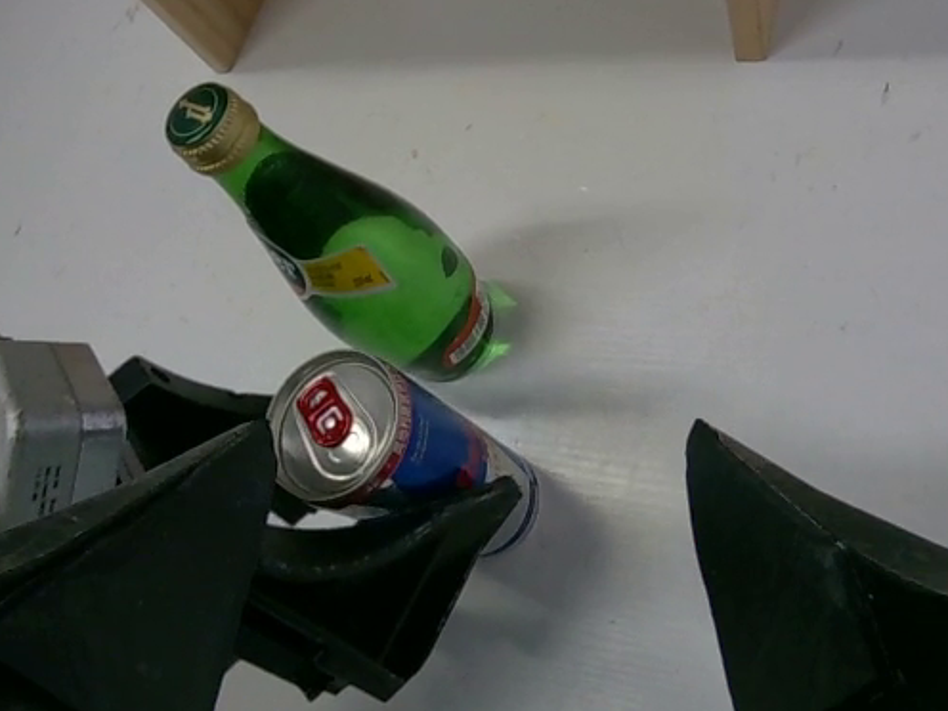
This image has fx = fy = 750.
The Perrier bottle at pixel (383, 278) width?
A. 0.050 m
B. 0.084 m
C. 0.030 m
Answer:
A.
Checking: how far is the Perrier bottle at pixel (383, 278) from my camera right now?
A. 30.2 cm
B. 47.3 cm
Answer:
A.
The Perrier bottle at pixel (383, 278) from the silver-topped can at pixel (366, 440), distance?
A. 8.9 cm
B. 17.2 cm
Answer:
A.
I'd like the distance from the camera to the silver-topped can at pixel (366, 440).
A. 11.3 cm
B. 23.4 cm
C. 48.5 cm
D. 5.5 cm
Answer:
B.
